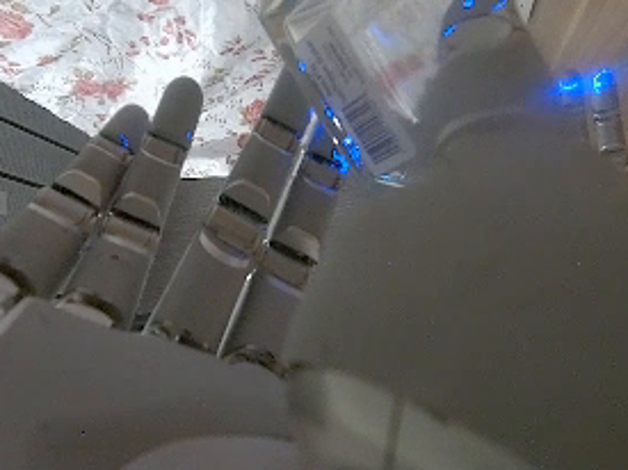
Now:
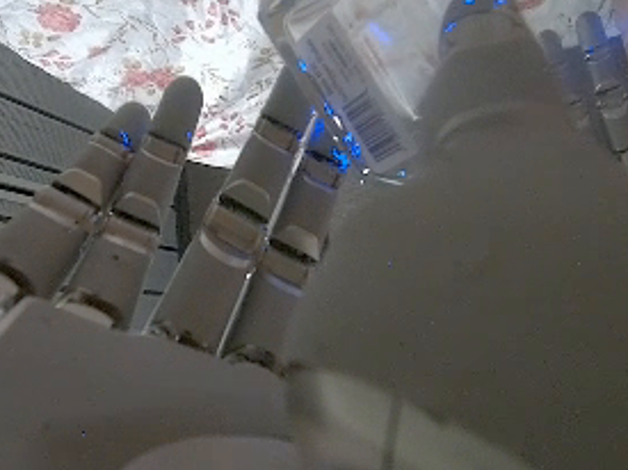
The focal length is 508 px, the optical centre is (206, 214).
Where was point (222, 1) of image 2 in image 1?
[179, 21]
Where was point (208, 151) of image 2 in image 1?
hidden
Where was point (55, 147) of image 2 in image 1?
out of view
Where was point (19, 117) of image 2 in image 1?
out of view
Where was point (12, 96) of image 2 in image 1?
out of view
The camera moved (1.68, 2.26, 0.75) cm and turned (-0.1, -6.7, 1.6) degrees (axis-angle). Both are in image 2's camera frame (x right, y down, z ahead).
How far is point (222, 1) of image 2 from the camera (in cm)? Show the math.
Match in image 1: (179, 21)
Lens distortion: small, but non-square pixels can throw off triangulation
Depth by eye ≈ 72.2 cm
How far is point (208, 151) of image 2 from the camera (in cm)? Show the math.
Match in image 1: hidden, so can't triangulate
Depth by eye ≈ 116.8 cm
